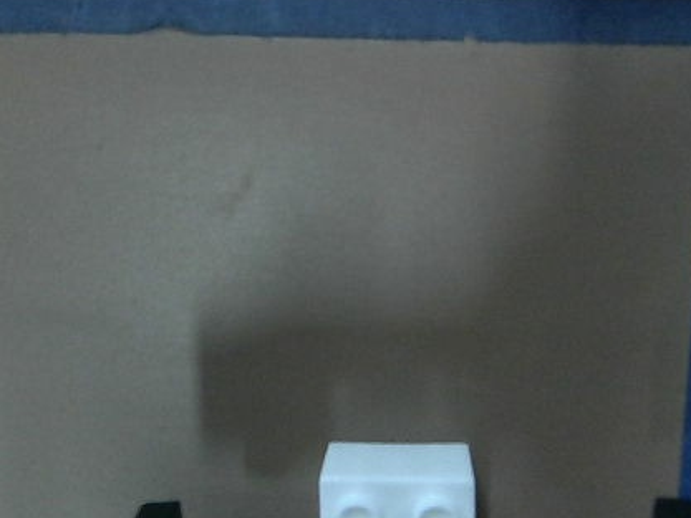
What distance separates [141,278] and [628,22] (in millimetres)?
118

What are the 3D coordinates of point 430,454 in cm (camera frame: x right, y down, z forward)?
(1.8, 4.2, 16.5)

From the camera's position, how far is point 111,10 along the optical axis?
16.4 cm

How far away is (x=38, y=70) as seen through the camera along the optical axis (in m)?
0.17

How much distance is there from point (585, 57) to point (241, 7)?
0.07 meters

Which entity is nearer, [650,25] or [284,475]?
[650,25]

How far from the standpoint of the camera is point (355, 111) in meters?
0.16

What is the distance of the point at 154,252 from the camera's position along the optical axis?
0.566 feet

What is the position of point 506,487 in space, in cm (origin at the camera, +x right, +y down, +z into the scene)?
(3.6, 5.1, 17.3)

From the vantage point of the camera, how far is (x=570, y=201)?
0.528 feet

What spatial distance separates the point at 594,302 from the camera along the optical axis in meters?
0.16

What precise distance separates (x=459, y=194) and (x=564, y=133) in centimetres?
2.5

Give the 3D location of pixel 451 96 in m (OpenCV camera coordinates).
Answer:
(0.022, -0.034, 0.160)

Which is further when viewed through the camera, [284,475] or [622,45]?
[284,475]

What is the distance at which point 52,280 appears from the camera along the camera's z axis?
0.575 ft

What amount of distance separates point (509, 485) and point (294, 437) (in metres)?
0.05

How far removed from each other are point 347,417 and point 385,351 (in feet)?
0.06

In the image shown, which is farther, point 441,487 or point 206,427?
point 206,427

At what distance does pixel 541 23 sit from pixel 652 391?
0.268ft

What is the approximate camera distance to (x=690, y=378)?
16.4 cm

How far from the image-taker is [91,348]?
17.7cm
